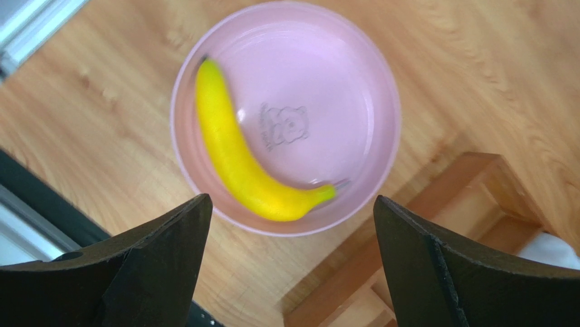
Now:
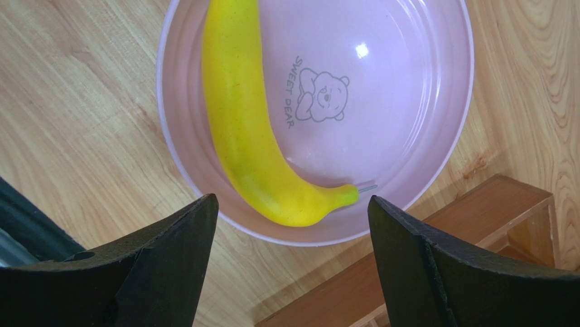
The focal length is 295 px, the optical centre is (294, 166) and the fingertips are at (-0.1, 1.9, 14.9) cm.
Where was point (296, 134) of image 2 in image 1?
[275, 155]
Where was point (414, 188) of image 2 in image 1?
[377, 177]
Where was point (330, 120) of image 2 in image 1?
[299, 139]
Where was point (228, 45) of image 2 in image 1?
[210, 106]
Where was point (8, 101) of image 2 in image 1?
[94, 172]
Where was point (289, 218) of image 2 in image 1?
[277, 214]
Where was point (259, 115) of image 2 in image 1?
[238, 145]
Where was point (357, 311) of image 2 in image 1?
[355, 284]
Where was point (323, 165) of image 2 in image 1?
[301, 173]
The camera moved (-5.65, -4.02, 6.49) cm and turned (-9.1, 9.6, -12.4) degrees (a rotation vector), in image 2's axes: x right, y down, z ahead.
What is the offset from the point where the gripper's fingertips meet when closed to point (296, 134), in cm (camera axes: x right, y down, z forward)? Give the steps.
In image 1: (275, 155)
Lens distortion: small
With the camera's turn undone = (275, 155) rotated by (9.1, -9.6, 12.4) degrees = (232, 97)
Parallax in x = 232 - 296 = -64 px
Pixels from centre = 232 - 294 = -62 px
Depth = (focal length * move right - pixels from centre * move ahead) / parallax = (295 * (-5.65) - (-62) * 6.49) / (-64) = (-1666.75 - (-402.38)) / (-64) = -1264.37 / (-64) = 19.8 cm
Right of the camera = (x - centre x) * depth / focal length = (296 - 294) * 19.8 / 295 = 0.1 cm
Down from the camera = (y - centre y) * depth / focal length = (134 - 166) * 19.8 / 295 = -2.1 cm
From the fingertips = (right, down, depth) - fingertips = (0.1, -2.1, 19.8) - (-0.1, 1.9, 14.9) = (0.2, -4.0, 4.9) cm
Between the fingers? no
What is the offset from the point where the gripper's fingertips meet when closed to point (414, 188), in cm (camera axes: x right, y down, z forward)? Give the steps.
In image 1: (377, 177)
Lens distortion: small
With the camera's turn undone = (377, 177) rotated by (9.1, -9.6, 12.4) degrees = (327, 142)
Parallax in x = 327 - 414 = -87 px
Pixels from centre = 327 - 294 = 33 px
Depth = (focal length * move right - pixels from centre * move ahead) / parallax = (295 * (-5.65) - 33 * 6.49) / (-87) = (-1666.75 - 214.17) / (-87) = -1880.92 / (-87) = 21.6 cm
Right of the camera = (x - centre x) * depth / focal length = (414 - 294) * 21.6 / 295 = 8.8 cm
Down from the camera = (y - centre y) * depth / focal length = (188 - 166) * 21.6 / 295 = 1.6 cm
From the fingertips = (right, down, depth) - fingertips = (8.8, 1.6, 21.6) - (-0.1, 1.9, 14.9) = (8.9, -0.3, 6.7) cm
Between the fingers? no
